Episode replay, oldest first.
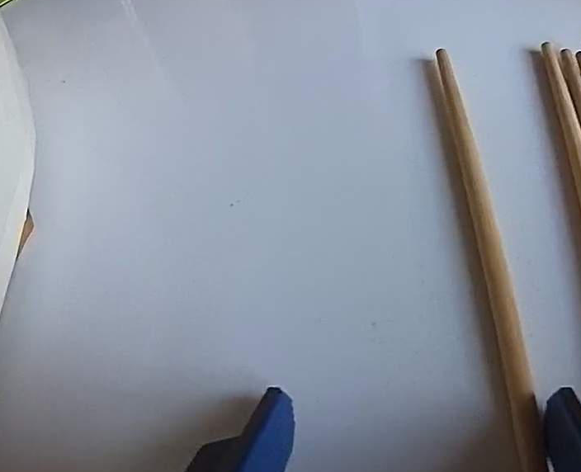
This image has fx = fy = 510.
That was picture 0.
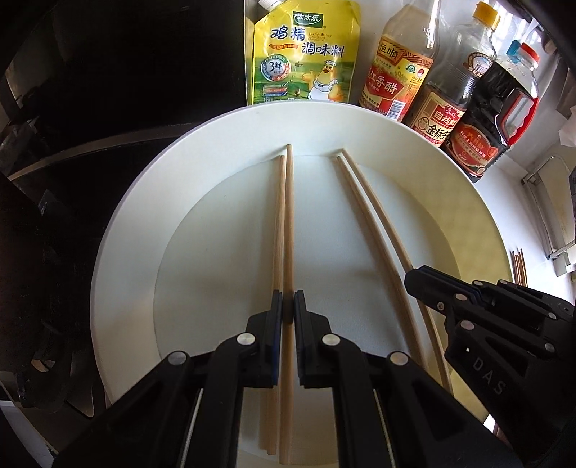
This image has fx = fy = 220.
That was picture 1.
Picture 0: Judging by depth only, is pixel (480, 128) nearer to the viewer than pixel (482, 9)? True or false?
true
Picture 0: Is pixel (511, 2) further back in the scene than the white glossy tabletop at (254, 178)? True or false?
true
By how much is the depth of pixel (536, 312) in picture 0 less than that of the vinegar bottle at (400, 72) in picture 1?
35 mm
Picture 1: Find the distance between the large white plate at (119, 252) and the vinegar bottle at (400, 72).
291 mm
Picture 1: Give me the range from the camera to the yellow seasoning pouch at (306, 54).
191 mm
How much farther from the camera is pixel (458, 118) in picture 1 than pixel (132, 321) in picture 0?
32 mm
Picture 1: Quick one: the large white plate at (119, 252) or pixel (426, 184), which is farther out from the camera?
pixel (426, 184)
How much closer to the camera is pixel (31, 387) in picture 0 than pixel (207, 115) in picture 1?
70 mm
